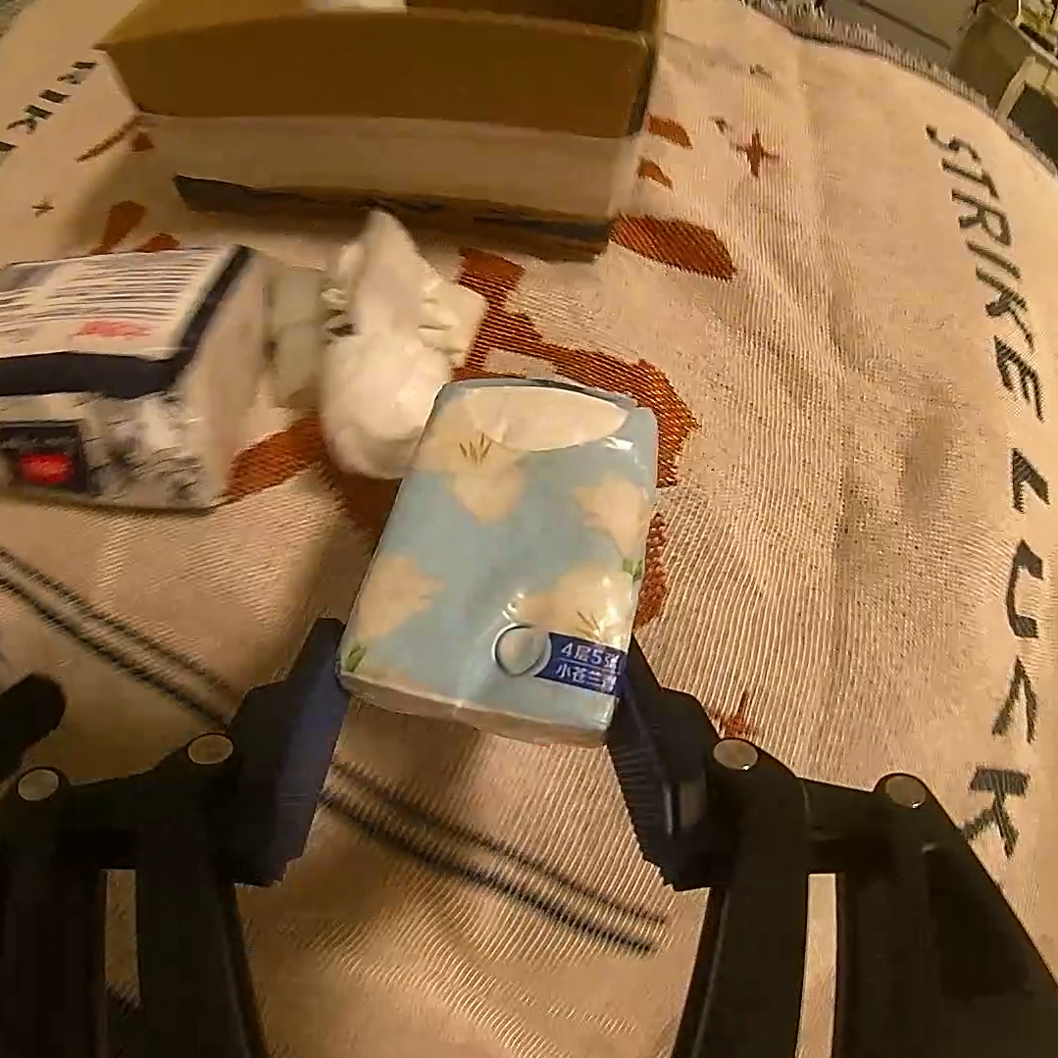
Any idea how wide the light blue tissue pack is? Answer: To fit around the light blue tissue pack, the fingers should spread 5 centimeters.
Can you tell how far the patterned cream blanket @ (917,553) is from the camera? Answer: The camera sees the patterned cream blanket at a depth of 18 centimeters.
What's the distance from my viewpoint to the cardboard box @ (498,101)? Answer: The z-distance from the camera to the cardboard box @ (498,101) is 18 centimeters.
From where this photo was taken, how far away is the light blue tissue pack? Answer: From the viewpoint of this photo, the light blue tissue pack is 10 centimeters away.
